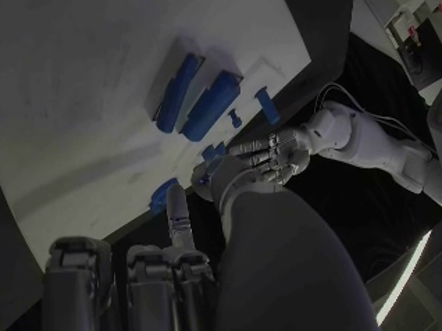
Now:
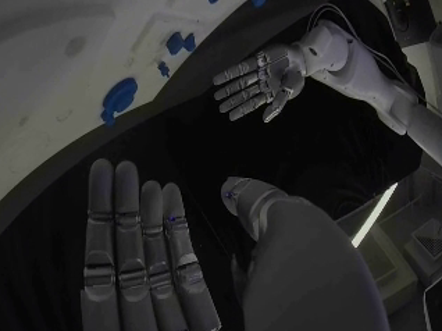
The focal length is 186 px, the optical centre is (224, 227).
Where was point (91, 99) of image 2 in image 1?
[142, 198]
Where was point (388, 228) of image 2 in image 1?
[426, 279]
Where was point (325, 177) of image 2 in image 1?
[356, 239]
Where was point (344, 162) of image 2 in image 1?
[373, 220]
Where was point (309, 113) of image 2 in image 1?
[335, 178]
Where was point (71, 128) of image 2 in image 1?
[125, 217]
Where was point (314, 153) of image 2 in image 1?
[343, 217]
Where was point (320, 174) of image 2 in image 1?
[350, 237]
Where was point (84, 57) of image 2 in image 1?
[140, 181]
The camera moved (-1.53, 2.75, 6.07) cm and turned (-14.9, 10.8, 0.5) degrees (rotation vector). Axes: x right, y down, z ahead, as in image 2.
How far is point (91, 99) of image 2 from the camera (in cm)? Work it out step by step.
In image 1: (142, 198)
Lens distortion: too large to triangulate
Depth ~ 19.2 cm
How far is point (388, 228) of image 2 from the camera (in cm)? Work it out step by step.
In image 1: (426, 279)
Lens distortion: too large to triangulate
Depth ~ 220.8 cm
